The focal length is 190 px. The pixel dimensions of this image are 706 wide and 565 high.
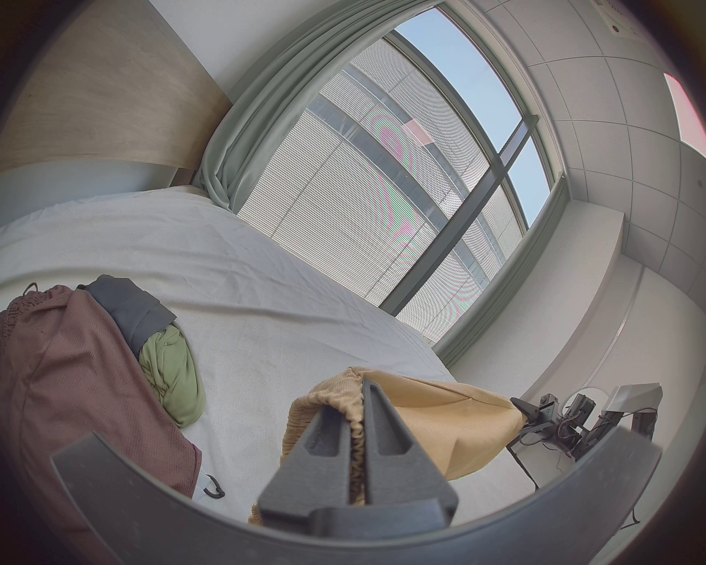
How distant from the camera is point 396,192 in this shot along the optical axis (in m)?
1.218

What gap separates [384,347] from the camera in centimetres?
82.3

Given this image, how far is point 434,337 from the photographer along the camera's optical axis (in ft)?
5.865

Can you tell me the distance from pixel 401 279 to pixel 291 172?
1.124 metres

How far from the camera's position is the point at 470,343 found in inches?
69.72

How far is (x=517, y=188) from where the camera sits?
1365 millimetres

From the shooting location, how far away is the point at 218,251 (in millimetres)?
531

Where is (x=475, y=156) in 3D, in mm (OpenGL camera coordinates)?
(1048, 1059, -1244)

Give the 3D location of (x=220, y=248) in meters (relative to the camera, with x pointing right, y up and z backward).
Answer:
(-0.436, 0.112, -0.549)

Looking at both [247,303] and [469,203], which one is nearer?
[247,303]

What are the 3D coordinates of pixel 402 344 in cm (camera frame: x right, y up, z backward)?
(28.7, -35.1, -102.6)

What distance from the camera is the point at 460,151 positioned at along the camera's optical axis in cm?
119.5

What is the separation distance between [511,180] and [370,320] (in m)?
1.835

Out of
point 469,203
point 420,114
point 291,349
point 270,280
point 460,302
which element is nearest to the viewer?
point 291,349

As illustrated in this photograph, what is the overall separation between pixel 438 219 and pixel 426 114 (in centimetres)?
80.1

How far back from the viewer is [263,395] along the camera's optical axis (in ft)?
0.918

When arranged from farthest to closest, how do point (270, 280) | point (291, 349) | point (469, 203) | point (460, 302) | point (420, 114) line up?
point (460, 302)
point (469, 203)
point (420, 114)
point (270, 280)
point (291, 349)

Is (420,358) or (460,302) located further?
(460,302)

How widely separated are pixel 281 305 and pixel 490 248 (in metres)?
1.865

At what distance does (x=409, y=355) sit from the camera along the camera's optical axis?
941 millimetres

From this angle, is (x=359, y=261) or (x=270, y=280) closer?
(x=270, y=280)

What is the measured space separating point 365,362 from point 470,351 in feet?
5.868

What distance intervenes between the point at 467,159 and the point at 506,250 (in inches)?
40.13
